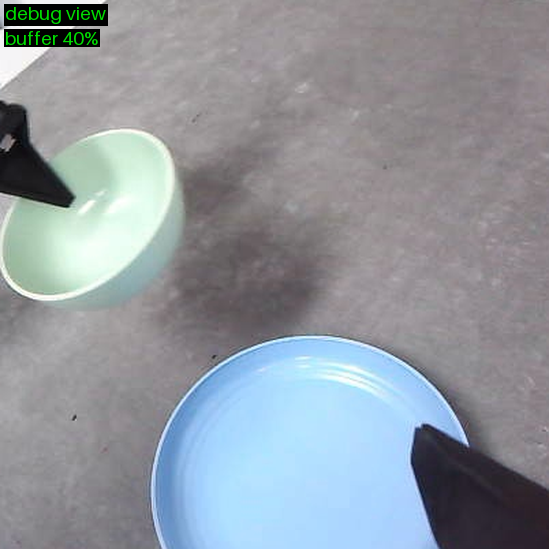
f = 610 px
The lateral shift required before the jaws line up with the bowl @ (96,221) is 6.9 centimeters left.
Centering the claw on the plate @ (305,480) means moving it 7.7 centimeters right and 18.3 centimeters down.
